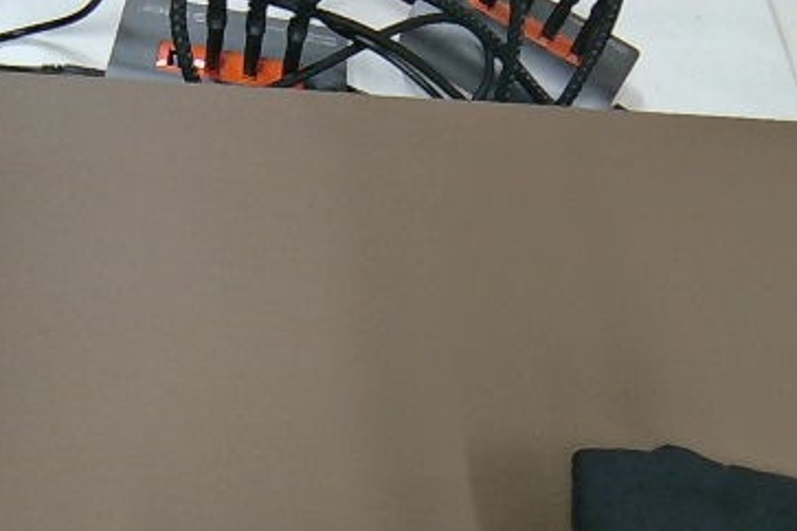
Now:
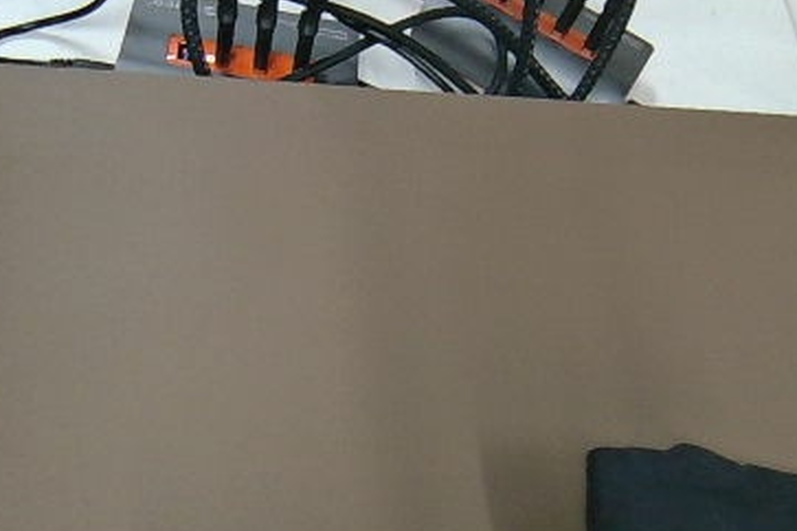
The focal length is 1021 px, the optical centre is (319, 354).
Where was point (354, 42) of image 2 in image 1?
[342, 48]
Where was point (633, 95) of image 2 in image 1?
[619, 100]
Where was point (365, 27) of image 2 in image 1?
[353, 33]
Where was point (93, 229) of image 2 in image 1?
[84, 234]
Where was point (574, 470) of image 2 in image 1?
[560, 472]
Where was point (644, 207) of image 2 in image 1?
[629, 211]
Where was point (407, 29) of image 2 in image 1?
[395, 35]
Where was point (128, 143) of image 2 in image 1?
[118, 149]
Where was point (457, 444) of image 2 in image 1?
[445, 446]
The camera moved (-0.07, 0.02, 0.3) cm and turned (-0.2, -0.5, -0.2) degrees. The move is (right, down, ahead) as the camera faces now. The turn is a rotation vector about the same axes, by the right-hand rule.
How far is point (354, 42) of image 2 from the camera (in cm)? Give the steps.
Match in image 1: (342, 48)
Lens distortion: small
With the camera's turn undone = (342, 48) rotated by (0.2, 0.5, 0.2) degrees = (352, 44)
Disparity in x = 352 - 354 = -2 px, too small to triangulate
Estimated depth ~ 38.2 cm
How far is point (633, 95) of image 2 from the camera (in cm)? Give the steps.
Match in image 1: (619, 100)
Lens distortion: small
With the camera's turn undone = (619, 100) rotated by (0.2, 0.5, 0.2) degrees = (630, 97)
Disparity in x = 630 - 633 = -3 px, too small to triangulate
Estimated depth ~ 44.5 cm
